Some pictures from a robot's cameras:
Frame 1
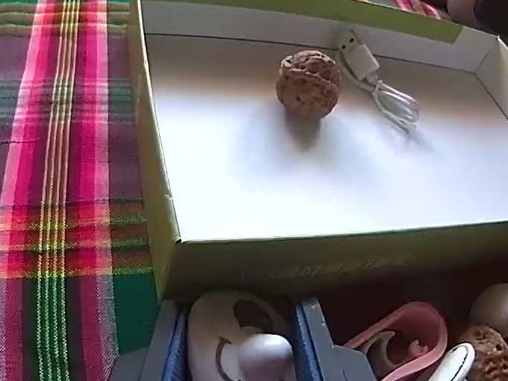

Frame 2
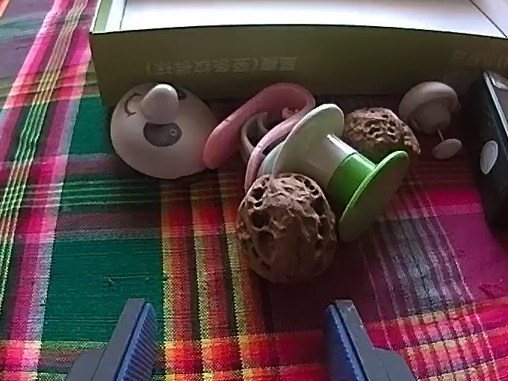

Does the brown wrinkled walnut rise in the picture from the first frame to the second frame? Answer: no
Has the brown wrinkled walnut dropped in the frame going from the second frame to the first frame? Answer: no
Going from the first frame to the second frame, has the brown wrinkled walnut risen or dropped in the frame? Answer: dropped
